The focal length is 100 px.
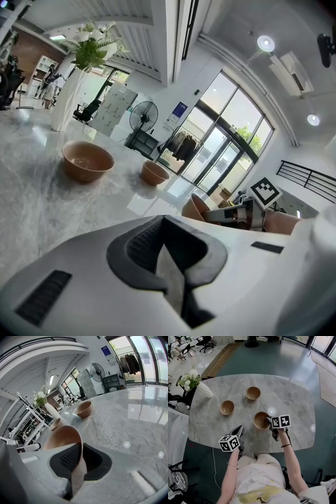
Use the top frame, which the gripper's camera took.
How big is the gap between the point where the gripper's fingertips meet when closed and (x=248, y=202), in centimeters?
18.5

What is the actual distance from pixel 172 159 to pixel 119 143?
3.18m

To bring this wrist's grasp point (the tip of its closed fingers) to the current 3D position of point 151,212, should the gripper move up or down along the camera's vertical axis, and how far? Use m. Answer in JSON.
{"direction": "down", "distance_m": 0.057}

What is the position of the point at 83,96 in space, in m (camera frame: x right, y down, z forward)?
(-3.304, -2.862, 2.660)

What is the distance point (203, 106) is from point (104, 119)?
3.29m

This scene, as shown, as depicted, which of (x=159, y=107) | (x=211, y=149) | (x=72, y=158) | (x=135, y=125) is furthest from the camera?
(x=211, y=149)

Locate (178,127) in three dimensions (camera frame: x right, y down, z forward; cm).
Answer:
(35.3, -129.0, 304.4)

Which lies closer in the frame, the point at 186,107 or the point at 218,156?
the point at 186,107

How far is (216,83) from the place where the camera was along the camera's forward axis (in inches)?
111.52

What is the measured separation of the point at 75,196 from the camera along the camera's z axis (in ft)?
0.43

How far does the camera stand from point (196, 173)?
3.80m

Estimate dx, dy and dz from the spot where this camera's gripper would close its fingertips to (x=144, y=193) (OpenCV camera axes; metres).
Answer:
(-0.069, 0.023, 0.170)

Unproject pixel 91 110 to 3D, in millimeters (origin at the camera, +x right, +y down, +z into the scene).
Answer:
(-2530, -1941, 2518)

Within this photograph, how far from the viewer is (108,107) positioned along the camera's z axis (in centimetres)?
241.1

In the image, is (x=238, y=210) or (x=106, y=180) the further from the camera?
(x=106, y=180)

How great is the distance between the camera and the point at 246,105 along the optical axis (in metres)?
3.08

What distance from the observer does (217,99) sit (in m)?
3.02

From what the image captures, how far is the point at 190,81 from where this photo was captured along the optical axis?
8.657ft

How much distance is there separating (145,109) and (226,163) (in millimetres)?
3465

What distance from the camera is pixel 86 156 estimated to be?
208 millimetres

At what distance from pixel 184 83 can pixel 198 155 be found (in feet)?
8.36

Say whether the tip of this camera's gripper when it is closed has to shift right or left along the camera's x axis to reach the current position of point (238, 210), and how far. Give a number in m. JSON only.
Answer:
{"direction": "right", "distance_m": 0.156}

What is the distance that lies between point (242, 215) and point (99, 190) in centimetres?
31.5

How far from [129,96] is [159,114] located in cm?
104.1

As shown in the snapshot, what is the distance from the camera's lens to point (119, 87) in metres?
2.26

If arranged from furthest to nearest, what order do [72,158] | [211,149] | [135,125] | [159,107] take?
[211,149] → [159,107] → [135,125] → [72,158]

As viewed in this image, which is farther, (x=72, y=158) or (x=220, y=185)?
(x=220, y=185)
